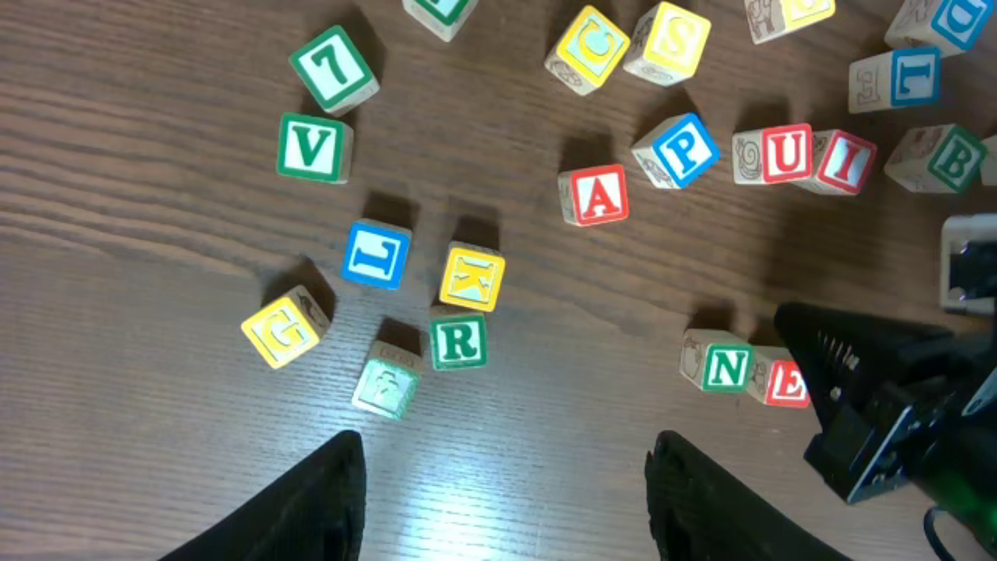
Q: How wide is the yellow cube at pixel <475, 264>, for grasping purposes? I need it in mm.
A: 31 millimeters
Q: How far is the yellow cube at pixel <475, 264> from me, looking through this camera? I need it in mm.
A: 269 millimeters
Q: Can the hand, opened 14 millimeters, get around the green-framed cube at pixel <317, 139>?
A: Nope
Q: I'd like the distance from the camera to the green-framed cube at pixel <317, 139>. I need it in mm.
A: 248 millimeters
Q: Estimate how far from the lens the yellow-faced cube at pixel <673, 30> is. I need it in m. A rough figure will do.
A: 0.26 meters
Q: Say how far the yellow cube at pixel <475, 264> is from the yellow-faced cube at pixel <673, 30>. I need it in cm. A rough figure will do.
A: 16 centimeters
